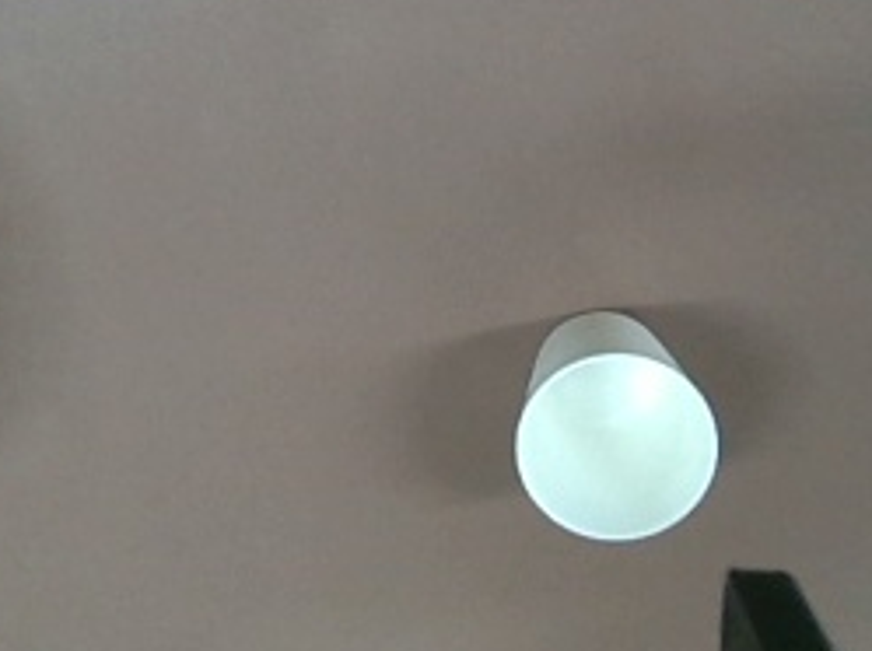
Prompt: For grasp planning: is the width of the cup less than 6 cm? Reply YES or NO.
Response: NO

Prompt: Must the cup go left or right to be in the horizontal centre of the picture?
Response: Left

